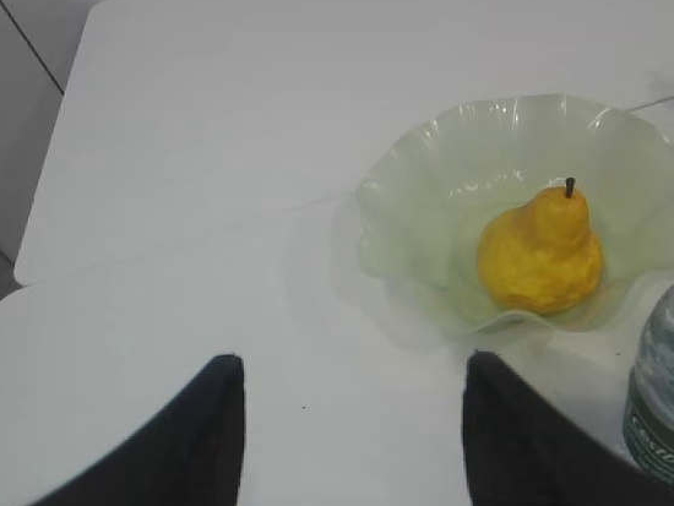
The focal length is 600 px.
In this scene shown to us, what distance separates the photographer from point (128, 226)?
0.557 meters

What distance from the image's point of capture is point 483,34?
62.7cm

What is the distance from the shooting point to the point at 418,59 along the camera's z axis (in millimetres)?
626

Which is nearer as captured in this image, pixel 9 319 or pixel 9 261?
pixel 9 319

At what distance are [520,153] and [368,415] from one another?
0.234m

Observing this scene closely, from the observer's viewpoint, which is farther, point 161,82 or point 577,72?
point 161,82

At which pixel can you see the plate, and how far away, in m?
(414, 197), 0.456 m

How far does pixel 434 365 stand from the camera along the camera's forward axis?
386 mm

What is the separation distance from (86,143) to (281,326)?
1.231 feet

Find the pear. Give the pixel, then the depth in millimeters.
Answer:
(539,251), 349 millimeters

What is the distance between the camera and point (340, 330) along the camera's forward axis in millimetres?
422

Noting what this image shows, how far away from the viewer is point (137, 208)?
570mm

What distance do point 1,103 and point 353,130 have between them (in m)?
0.739

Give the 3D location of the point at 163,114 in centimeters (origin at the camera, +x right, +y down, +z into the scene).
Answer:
(-19.3, -15.5, 67.2)

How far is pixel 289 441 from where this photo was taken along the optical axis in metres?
0.377

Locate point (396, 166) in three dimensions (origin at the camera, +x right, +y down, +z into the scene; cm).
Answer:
(4.5, -6.6, 45.4)

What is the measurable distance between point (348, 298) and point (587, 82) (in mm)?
302

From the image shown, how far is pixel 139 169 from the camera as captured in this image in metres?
0.614
